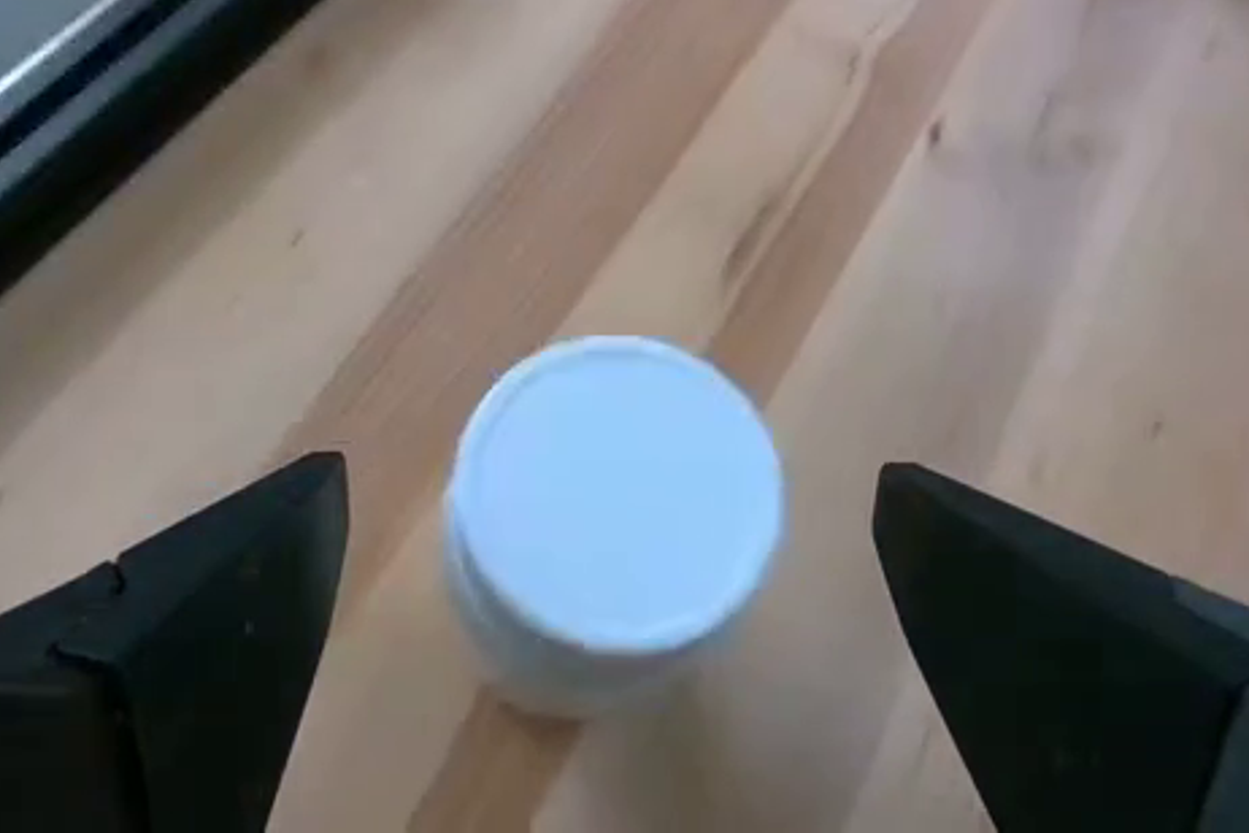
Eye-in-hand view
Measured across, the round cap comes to 1.4 inches.
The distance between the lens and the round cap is 3.7 inches.
